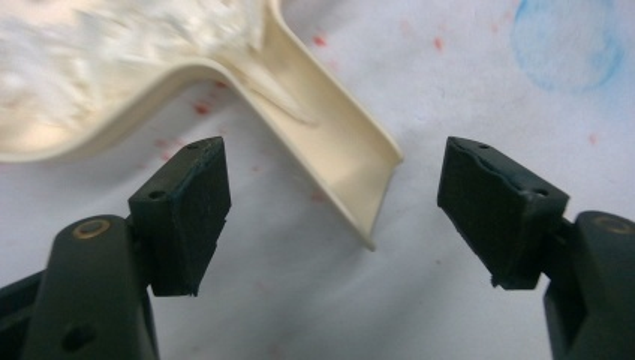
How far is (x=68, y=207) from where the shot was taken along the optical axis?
0.379 ft

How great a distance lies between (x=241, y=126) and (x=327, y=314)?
7.5 cm

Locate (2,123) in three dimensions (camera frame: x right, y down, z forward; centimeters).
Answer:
(-11.4, -2.0, 11.7)

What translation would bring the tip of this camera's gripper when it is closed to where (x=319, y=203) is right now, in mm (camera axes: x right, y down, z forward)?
(-4, 13, 12)

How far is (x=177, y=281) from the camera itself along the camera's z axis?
7.4 cm

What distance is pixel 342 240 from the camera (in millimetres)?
119

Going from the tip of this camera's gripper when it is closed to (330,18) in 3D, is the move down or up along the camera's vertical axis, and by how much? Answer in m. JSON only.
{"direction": "up", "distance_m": 0.057}

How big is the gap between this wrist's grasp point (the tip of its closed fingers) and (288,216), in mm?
26

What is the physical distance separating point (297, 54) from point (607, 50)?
4.86 inches

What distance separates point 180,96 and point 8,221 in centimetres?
7.4

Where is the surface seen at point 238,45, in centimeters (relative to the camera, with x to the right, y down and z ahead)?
(-2.9, -5.0, 12.0)

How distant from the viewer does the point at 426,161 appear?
4.83 inches

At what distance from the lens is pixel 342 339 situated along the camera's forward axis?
0.383ft

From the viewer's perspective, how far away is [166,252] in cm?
7.1

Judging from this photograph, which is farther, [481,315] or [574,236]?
[481,315]

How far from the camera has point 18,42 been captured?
11.9 cm

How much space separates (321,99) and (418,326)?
9.1cm

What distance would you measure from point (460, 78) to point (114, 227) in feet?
0.41

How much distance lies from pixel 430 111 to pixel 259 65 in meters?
0.07

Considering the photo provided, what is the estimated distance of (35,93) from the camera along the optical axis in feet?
0.39

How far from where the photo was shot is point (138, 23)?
12.1cm

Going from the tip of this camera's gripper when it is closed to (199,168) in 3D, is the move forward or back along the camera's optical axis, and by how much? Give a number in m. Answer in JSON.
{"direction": "back", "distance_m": 0.024}

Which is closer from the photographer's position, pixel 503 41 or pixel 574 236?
pixel 574 236

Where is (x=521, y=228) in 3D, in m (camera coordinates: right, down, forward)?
(0.045, 0.011, 0.071)
